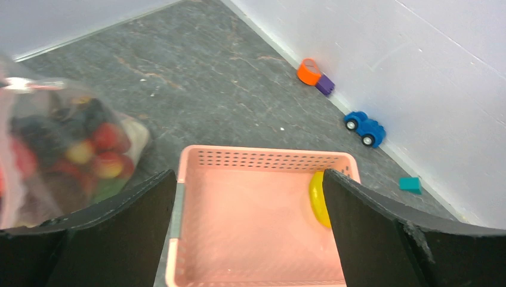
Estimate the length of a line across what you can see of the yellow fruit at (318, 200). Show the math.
Actual size ≈ 8.8 cm
Edge pixels: (314, 174), (322, 224)
Size in pixels = sqrt((322 - 314)^2 + (224 - 174)^2) = 51 px
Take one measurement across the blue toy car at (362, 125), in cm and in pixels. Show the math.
Actual size ≈ 9.1 cm
Edge pixels: (349, 113), (380, 142)
Size in pixels = sqrt((380 - 349)^2 + (142 - 113)^2) = 42 px
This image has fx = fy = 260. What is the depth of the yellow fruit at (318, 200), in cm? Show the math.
Depth = focal length * actual size / size in pixels = 260 * 8.8 / 51 = 44.9 cm
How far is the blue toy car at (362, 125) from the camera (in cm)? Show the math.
Depth = focal length * actual size / size in pixels = 260 * 9.1 / 42 = 56.3 cm
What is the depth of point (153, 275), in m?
0.114
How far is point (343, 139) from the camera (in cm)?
56.6
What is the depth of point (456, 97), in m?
0.428
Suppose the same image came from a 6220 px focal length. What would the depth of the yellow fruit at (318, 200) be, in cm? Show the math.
Depth = focal length * actual size / size in pixels = 6220 * 8.8 / 51 = 1073.3 cm
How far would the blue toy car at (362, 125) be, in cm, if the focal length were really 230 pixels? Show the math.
Depth = focal length * actual size / size in pixels = 230 * 9.1 / 42 = 49.8 cm
